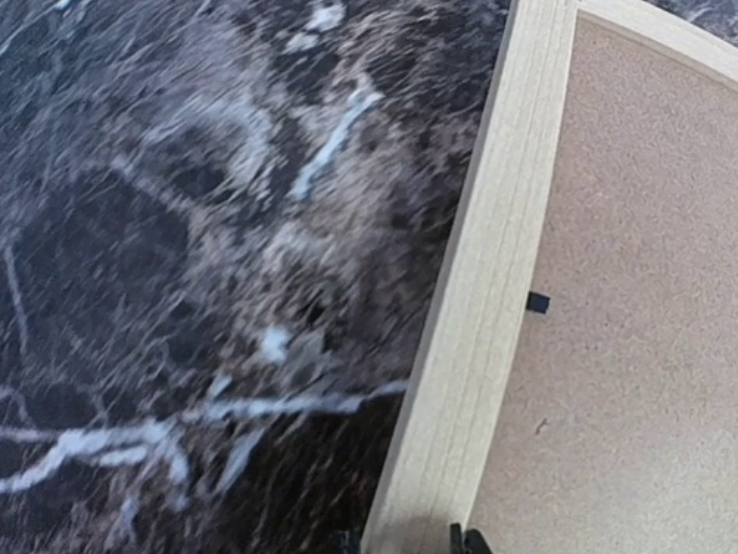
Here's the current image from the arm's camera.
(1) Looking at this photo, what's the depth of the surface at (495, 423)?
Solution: 10.6 cm
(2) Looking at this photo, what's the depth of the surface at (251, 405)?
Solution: 12.4 cm
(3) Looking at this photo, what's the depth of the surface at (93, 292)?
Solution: 13.0 cm
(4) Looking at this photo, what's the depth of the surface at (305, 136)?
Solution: 14.3 cm
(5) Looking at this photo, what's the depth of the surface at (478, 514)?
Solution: 10.2 cm
